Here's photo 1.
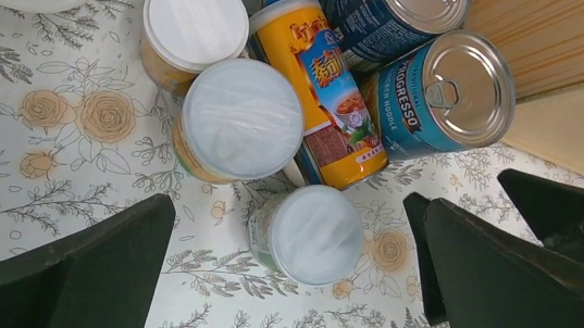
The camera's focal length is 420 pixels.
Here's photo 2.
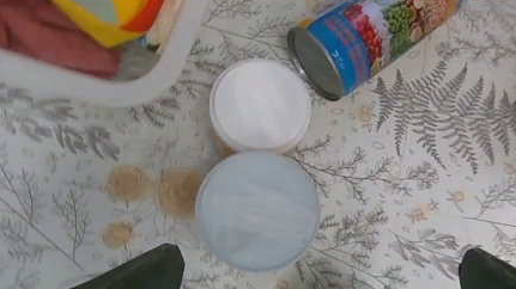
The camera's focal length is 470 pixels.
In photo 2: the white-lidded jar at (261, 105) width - 7 centimetres
